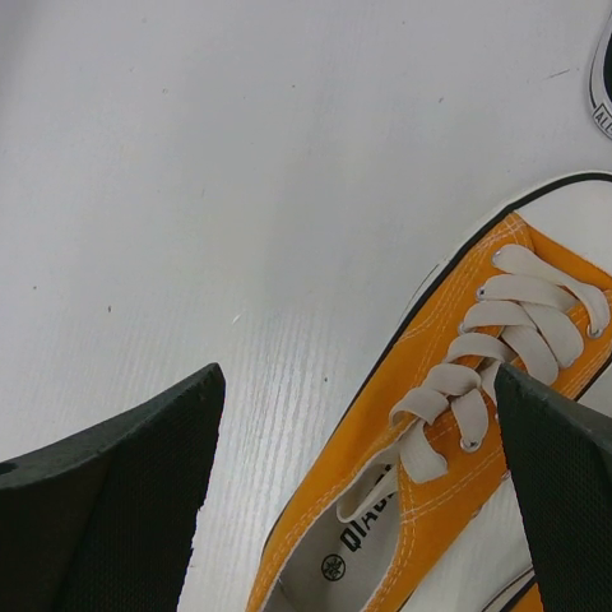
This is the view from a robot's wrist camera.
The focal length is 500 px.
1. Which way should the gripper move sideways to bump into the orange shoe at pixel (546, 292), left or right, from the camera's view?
right
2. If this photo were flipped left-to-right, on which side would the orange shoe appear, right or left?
left
